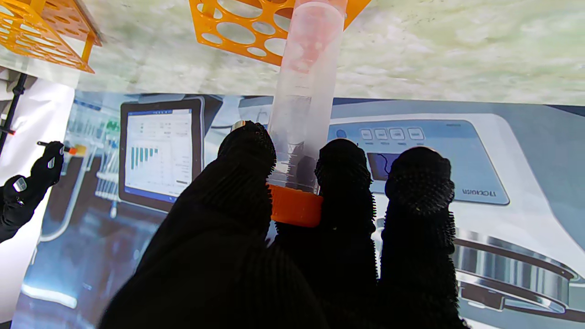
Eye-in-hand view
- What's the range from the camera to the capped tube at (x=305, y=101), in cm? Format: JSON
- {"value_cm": 12.5}
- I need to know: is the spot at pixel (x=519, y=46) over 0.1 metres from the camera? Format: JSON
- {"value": true}
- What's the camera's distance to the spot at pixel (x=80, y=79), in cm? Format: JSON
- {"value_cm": 72.0}
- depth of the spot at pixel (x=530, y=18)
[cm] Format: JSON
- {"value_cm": 18.7}
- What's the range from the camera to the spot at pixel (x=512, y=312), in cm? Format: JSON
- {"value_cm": 43.7}
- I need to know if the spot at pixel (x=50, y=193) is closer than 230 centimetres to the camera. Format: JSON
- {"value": true}
